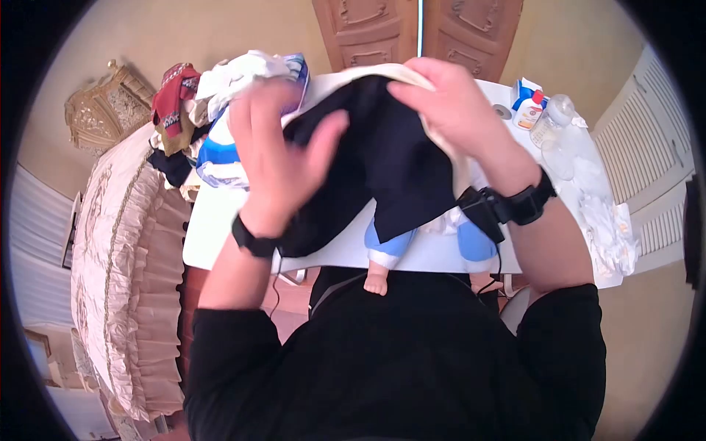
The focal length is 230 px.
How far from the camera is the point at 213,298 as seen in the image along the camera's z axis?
254 mm

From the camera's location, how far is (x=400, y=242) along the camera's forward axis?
33.6cm

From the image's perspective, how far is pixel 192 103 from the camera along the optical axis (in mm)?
594

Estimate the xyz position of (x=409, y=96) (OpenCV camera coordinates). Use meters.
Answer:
(0.048, -0.120, 0.172)

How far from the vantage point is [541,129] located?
35.3cm

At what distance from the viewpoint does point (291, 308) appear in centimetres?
109.3

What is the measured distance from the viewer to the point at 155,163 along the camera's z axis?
2.463ft

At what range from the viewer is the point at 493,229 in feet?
0.686

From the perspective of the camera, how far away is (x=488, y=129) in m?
0.142

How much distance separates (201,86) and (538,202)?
622mm

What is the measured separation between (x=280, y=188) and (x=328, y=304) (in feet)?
1.310

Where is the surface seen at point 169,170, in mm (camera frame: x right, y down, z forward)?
(-916, -294, 802)

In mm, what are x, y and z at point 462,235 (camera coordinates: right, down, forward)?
(167, 7, 328)

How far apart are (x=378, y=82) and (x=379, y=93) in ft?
0.042

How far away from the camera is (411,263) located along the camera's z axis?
38.1 centimetres

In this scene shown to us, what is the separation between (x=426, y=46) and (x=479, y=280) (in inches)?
37.55

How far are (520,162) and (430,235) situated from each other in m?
0.235

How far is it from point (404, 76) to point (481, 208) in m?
0.145
